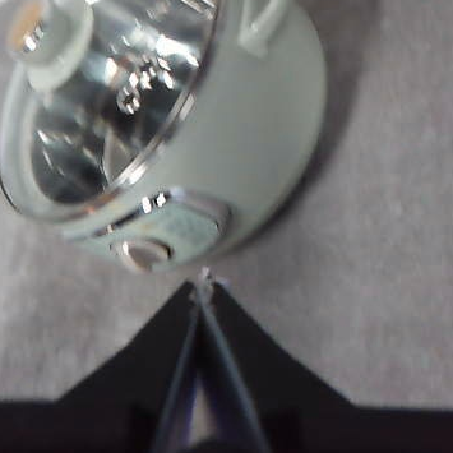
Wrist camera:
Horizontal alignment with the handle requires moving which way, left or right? Relative to my fingers, the handle is on my right.
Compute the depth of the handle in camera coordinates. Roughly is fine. Relative to the camera, the handle sits at a depth of 335 millimetres.
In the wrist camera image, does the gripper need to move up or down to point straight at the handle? For the fingers to point right at the handle, the wrist-cam view says move up.
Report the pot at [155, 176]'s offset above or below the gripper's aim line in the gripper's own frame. The up/down move of the end effector in its own frame that lines it up with the pot at [155, 176] is 49 millimetres down.
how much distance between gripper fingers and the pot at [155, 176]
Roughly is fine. The straight-line distance between the gripper tips and the pot is 224 millimetres.
